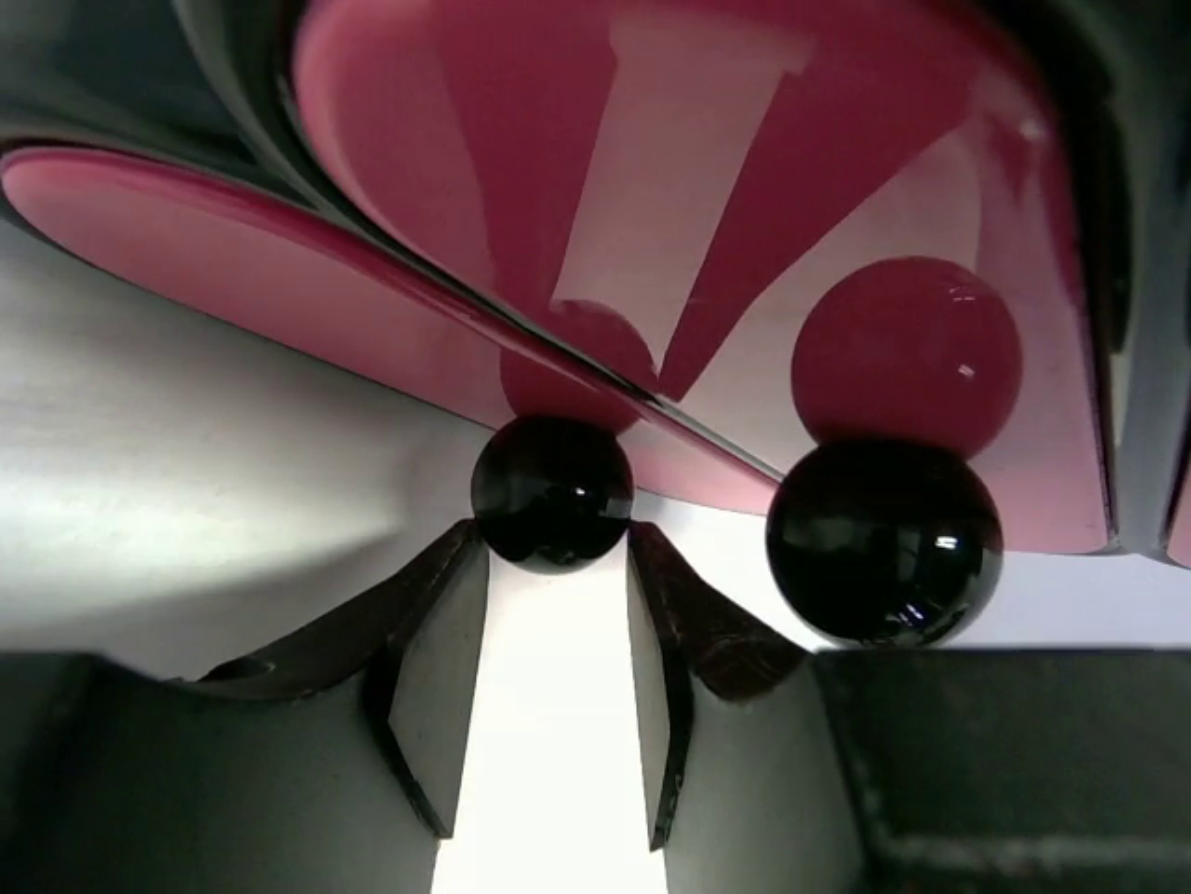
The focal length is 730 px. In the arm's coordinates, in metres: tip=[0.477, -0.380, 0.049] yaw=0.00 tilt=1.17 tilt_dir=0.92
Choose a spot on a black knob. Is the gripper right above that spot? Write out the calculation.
Black knob: pixel (883, 531)
Spot straight below the gripper: (555, 536)
Error right in the image ≈ -0.022 m (measured in the arm's xy plane; from this camera angle, the point appears right of the landing spot)
Error up in the image ≈ 0.010 m
Image right, in the arm's axes = (cos(yaw), sin(yaw)) = (cos(0.00), sin(0.00)) = (1.000, 0.000)
Image up, in the arm's axes = (-sin(yaw), cos(yaw)) = (0.000, 1.000)
Move = error right × image right + error up × image up = -0.022 × (1.000, 0.000) + 0.010 × (0.000, 1.000) = (-0.022, 0.010) m
Goal = tip + move = (0.477, -0.380) + (-0.022, 0.010) = (0.455, -0.370) m
Length of the move = √((-0.022)² + 0.010²) = 0.024 m
Lined up (within 0.02 m)? 0.024 ≥ 0.02, so no
